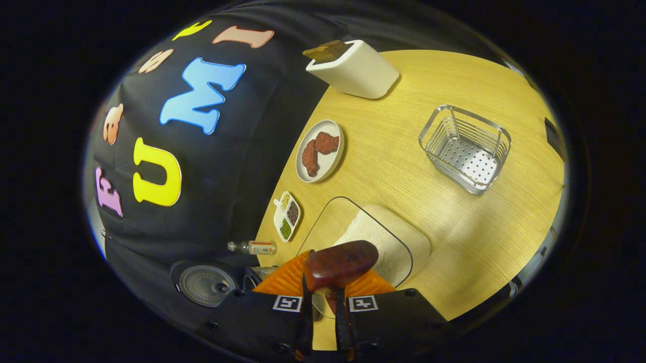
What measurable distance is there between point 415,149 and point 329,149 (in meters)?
0.229

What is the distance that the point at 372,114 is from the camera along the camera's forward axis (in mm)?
348

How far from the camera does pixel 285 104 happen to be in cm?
61.6

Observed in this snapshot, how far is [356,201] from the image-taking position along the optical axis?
1.107 feet

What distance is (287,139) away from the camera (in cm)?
69.4

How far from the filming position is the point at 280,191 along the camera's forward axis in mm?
659

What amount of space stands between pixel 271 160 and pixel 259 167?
0.218 ft

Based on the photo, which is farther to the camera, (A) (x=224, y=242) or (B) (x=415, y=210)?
(A) (x=224, y=242)

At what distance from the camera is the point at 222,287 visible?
0.338 metres

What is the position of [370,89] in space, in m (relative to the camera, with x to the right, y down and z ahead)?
(0.102, -0.244, 0.300)

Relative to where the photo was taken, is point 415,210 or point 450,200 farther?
point 415,210

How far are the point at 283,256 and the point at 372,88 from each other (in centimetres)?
65.5

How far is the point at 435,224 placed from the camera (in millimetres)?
199

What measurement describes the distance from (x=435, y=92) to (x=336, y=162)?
0.297 m

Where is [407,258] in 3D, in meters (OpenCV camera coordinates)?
(0.123, 0.127, 0.198)

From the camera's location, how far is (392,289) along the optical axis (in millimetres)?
76

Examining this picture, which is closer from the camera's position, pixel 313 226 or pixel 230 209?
pixel 313 226
